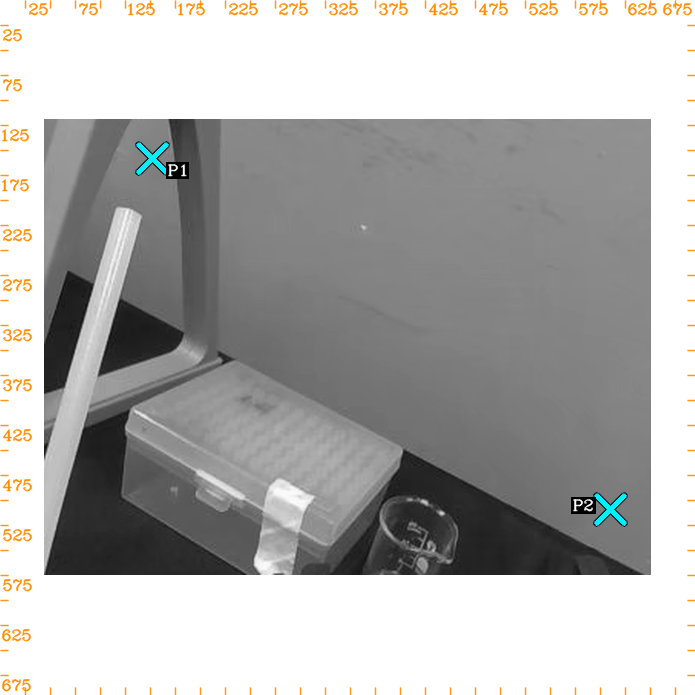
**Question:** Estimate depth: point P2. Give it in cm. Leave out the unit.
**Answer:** 64.4

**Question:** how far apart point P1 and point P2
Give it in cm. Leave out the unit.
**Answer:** 69.4

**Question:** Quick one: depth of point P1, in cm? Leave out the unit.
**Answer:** 78.8

